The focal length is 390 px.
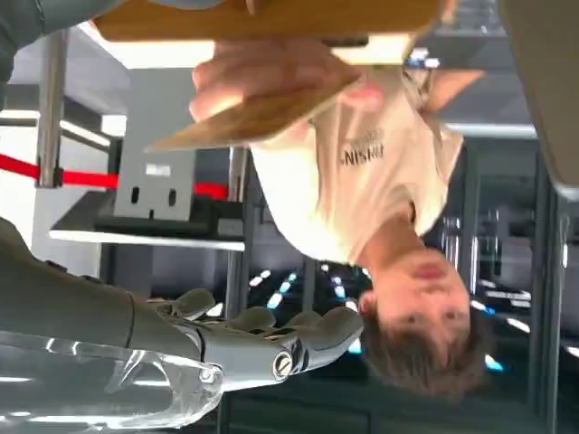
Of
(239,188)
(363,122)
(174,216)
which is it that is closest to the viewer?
(363,122)

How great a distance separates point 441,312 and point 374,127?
345 millimetres

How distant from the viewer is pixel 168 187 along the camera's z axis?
1.050 meters

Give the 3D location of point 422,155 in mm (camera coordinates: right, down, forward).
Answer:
(267, -124, 822)

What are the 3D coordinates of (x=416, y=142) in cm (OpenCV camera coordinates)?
(25.2, -14.9, 80.7)

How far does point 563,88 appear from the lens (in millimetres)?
206

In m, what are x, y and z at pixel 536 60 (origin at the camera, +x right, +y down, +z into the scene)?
(0.131, -0.083, 0.218)

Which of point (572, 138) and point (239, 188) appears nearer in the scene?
point (572, 138)

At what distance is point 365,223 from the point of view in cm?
74.3

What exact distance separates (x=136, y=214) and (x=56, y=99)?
25.38 inches

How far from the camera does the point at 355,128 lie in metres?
0.728

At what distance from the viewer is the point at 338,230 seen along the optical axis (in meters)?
0.728

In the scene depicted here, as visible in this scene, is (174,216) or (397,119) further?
(174,216)

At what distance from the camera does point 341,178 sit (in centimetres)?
72.0

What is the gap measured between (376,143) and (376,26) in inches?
21.87

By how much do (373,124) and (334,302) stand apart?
3.183 m

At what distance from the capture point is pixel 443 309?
2.013 ft

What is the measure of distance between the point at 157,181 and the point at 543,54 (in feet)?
3.155

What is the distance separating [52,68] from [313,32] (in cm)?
143.1

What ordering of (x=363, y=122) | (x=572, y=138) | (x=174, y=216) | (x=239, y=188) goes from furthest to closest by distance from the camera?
(x=239, y=188) > (x=174, y=216) > (x=363, y=122) > (x=572, y=138)

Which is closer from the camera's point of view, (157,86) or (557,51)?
(557,51)

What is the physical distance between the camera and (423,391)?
0.601 metres

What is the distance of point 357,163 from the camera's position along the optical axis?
2.387ft
